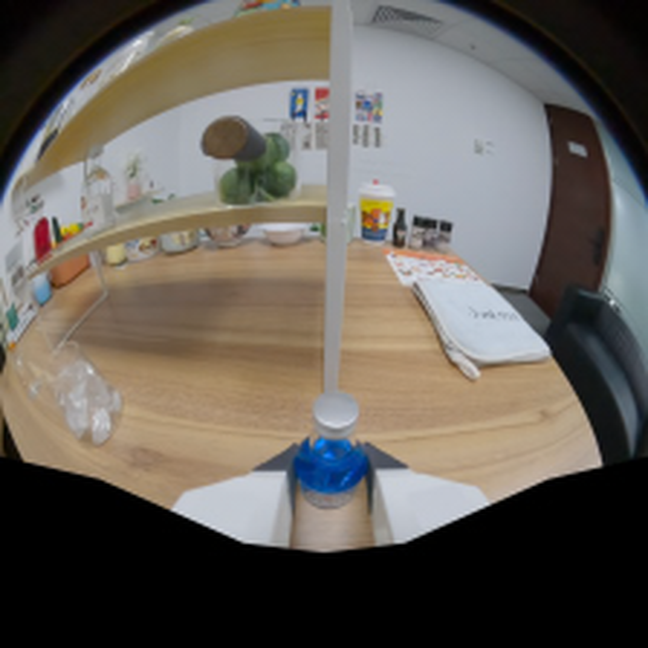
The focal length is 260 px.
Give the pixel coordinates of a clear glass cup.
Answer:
[79, 397]

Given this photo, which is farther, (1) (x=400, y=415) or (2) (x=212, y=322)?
(2) (x=212, y=322)

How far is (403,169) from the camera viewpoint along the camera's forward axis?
5.259 feet

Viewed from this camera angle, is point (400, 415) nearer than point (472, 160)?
Yes

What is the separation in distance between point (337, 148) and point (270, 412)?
0.20 meters

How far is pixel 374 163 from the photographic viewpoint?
1591 mm

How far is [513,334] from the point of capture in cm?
27.4

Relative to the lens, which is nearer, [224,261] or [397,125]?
[224,261]

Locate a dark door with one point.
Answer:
(574, 203)

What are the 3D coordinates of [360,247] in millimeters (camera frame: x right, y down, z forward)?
(84, -183, 567)

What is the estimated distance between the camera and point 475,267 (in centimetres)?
207.2

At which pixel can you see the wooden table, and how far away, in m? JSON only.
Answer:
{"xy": [261, 348], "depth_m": 0.273}

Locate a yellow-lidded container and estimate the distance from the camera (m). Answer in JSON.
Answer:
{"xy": [377, 212], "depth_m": 0.528}

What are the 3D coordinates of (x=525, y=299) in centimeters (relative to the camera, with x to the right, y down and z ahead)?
(222.2, -29.2, 212.0)

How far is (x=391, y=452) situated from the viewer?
17.5 cm

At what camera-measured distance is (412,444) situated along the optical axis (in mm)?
180

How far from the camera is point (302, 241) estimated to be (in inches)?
23.40

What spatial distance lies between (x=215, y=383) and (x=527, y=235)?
2.88 metres

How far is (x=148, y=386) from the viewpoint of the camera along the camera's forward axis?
8.41 inches

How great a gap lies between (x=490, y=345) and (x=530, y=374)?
0.256 ft

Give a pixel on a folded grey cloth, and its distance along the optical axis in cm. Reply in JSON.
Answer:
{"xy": [478, 322], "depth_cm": 29.1}

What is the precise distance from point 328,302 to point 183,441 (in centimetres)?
16.4
